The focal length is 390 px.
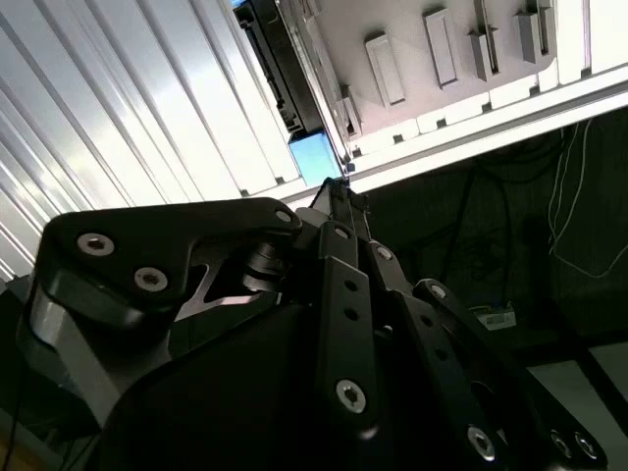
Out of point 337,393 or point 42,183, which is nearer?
point 337,393

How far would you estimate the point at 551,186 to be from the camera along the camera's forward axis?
1255mm

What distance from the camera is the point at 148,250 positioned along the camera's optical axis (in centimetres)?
7.8

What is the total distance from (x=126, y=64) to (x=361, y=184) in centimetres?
23.7

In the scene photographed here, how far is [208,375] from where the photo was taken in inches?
2.54

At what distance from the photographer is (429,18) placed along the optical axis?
28.8 centimetres

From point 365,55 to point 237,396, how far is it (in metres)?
0.30

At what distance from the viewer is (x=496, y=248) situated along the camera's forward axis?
137.4cm

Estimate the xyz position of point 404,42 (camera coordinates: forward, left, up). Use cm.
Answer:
(30.5, -7.3, 15.1)

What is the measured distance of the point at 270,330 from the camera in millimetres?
80

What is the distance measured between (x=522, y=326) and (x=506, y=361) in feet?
5.56

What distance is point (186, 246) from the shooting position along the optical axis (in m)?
0.09

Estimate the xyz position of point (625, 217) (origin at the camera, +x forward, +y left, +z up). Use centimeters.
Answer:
(130.5, -106.4, 5.5)

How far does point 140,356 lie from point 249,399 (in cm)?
2.2

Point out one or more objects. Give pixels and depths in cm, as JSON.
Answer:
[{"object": "disk", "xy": [285, 78], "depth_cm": 18.7}]

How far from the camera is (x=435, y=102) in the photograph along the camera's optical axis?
0.33m

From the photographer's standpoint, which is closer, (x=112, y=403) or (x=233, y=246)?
(x=112, y=403)

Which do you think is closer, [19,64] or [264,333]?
[264,333]
